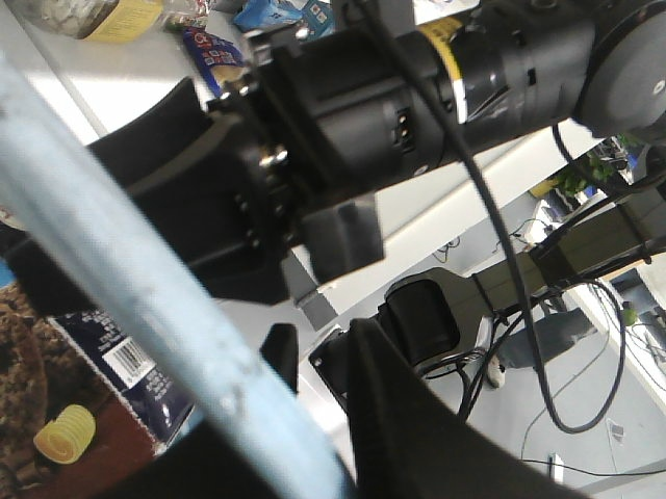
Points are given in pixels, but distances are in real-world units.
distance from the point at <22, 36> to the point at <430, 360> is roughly 60.3 cm
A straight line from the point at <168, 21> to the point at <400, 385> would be 87.5 cm long.
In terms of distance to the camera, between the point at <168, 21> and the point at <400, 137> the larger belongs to the point at <168, 21>.
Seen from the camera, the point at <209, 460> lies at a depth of 6.5 cm.
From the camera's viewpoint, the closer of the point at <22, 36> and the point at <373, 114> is the point at <373, 114>.
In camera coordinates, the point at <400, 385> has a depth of 8.7 cm.
